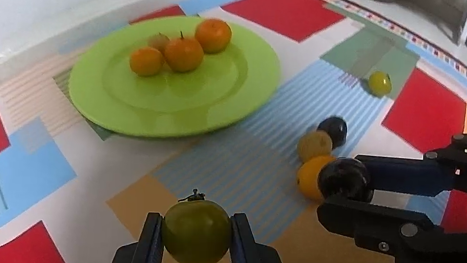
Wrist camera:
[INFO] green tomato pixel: [197, 239]
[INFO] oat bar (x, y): not in this picture
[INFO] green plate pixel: [247, 90]
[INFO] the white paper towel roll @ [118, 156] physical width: can't see any white paper towel roll
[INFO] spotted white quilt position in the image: not visible
